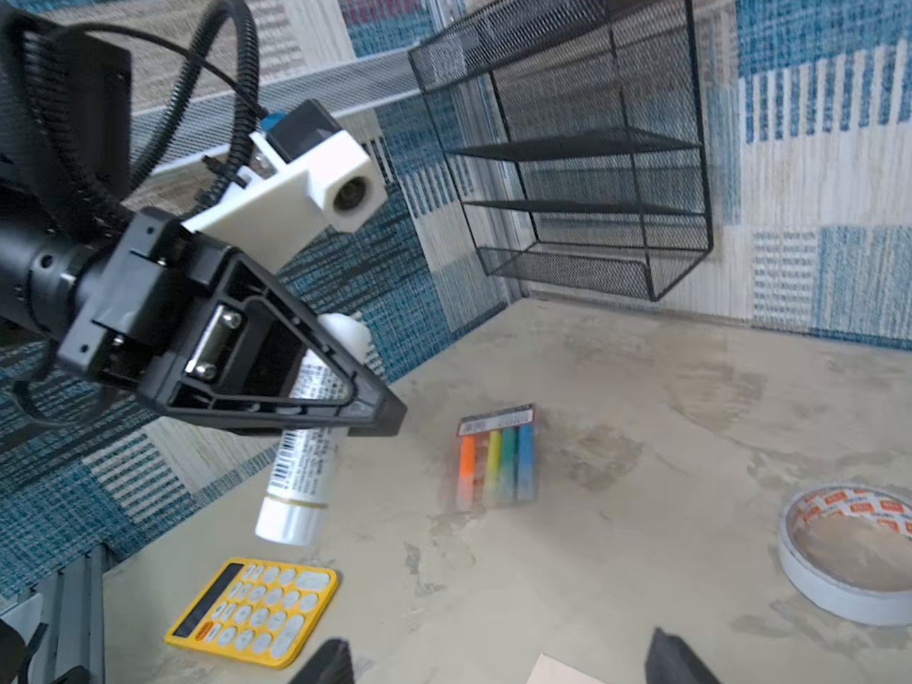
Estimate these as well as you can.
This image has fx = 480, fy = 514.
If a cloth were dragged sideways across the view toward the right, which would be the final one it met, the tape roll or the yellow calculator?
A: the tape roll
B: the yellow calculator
A: the tape roll
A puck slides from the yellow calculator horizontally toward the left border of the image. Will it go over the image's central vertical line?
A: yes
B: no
B: no
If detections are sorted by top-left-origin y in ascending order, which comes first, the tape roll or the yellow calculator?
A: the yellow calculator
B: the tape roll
B: the tape roll
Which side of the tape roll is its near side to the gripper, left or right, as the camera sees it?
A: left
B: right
A: left
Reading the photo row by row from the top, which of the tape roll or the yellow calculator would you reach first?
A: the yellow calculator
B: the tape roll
B: the tape roll
